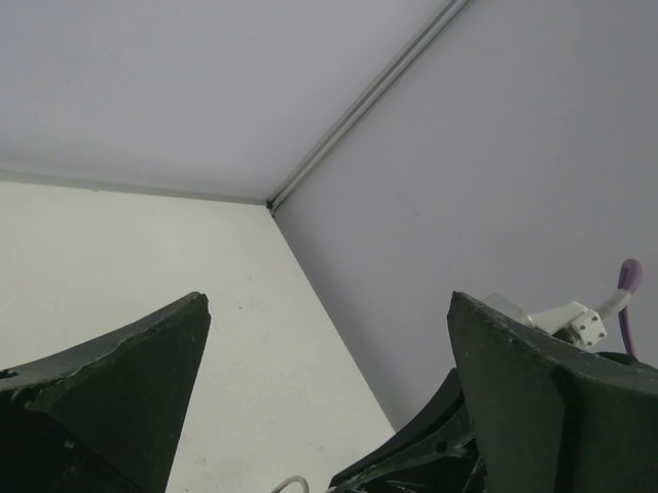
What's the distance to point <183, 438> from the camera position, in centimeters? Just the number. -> 52.0
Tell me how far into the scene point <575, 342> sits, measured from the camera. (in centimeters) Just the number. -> 23.8
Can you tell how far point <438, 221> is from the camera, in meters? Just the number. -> 0.807
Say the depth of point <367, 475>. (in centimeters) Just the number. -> 26.3
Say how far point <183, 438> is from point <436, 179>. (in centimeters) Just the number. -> 62.9
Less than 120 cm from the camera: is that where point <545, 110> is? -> Yes.
